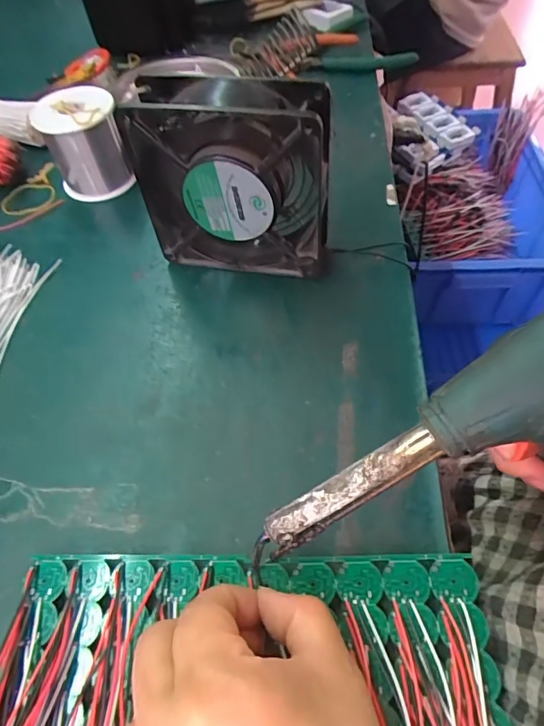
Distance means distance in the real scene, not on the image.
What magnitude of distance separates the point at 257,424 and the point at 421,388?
0.102m

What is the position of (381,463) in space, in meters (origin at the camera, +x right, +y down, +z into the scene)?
(0.046, 0.042, 0.193)

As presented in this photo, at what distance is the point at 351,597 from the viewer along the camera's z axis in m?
0.214

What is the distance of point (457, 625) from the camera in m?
0.205

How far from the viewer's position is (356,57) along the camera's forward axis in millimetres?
509

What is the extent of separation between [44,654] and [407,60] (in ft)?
1.993

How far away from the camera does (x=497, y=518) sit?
274 millimetres

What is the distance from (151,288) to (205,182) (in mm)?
93

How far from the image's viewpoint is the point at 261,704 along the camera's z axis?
5.35 inches

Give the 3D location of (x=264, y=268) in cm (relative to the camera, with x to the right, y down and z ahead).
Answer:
(-0.6, -7.0, 34.5)

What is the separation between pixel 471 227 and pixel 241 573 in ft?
2.602

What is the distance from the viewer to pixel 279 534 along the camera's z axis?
0.200m

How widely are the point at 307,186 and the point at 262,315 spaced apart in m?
0.094

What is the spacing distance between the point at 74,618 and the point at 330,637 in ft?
0.397

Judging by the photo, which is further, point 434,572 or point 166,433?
point 166,433

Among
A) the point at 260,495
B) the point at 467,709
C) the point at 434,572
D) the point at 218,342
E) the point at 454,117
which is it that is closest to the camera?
the point at 467,709

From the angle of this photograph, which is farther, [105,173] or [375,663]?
[105,173]

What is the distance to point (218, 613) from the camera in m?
0.166

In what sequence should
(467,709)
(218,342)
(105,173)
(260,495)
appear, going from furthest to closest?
(105,173), (218,342), (260,495), (467,709)

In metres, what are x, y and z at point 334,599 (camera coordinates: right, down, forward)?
(0.029, 0.109, 0.214)

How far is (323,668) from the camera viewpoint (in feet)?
0.533

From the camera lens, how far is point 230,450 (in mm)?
269

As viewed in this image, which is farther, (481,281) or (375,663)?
(481,281)
